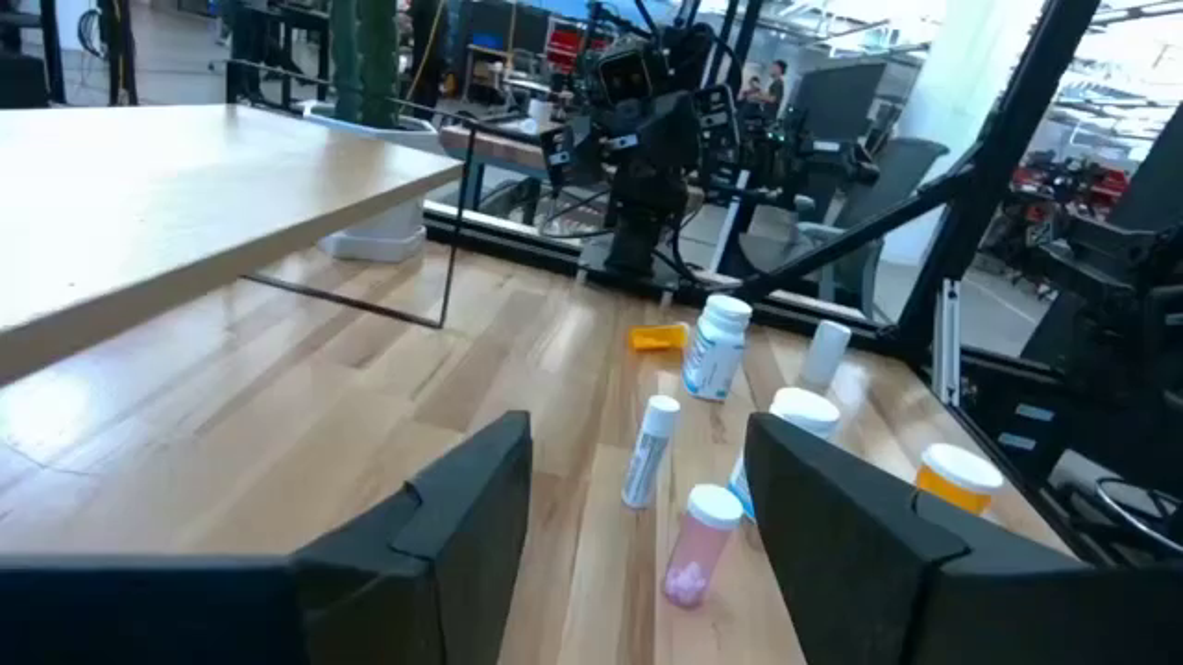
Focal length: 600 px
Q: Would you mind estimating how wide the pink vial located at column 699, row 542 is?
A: Approx. 22 millimetres
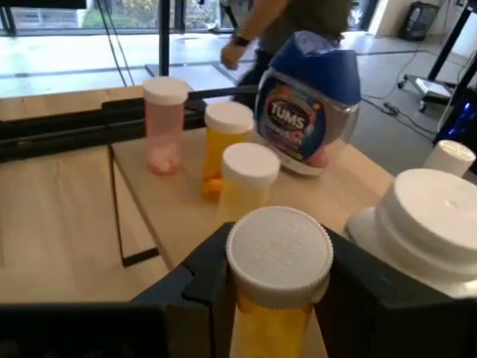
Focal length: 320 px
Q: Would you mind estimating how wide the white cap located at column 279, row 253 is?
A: Approx. 26 millimetres
